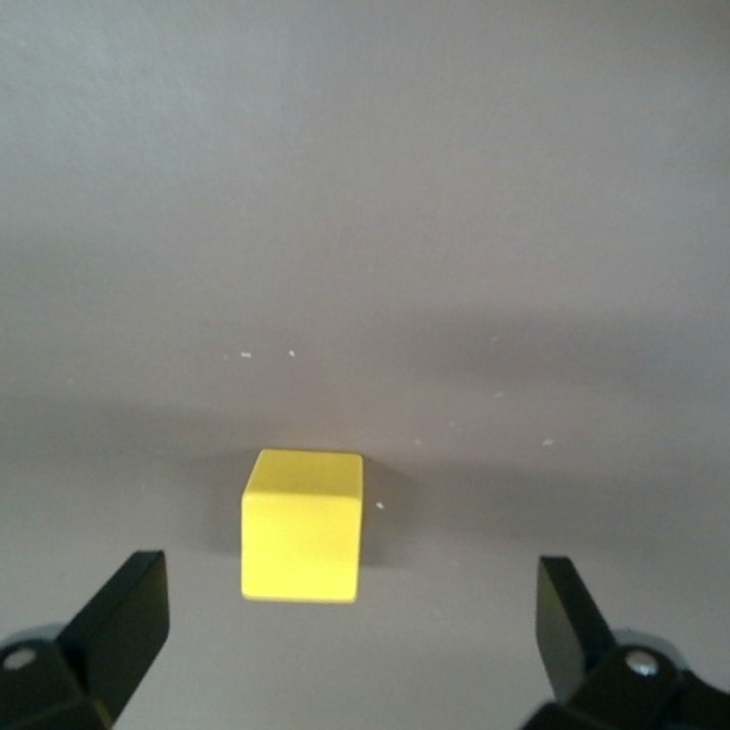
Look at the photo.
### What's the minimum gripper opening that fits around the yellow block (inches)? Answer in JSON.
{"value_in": 2.0}

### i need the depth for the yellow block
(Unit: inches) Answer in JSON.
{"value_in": 10.2}

